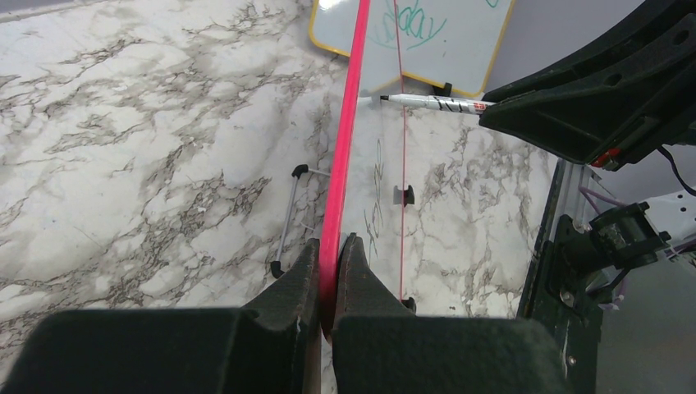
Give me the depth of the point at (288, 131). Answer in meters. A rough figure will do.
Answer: 0.48 m
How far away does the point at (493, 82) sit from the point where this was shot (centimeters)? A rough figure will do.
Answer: 81 cm
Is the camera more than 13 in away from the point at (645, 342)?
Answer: Yes
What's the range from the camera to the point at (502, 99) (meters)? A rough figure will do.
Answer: 0.26 m
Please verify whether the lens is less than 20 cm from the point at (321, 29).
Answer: No
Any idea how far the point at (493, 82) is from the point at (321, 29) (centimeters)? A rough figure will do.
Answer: 44 cm
